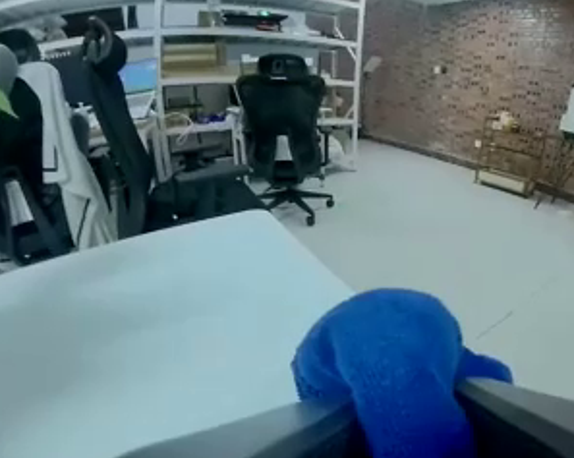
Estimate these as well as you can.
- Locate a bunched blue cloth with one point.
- [399, 402]
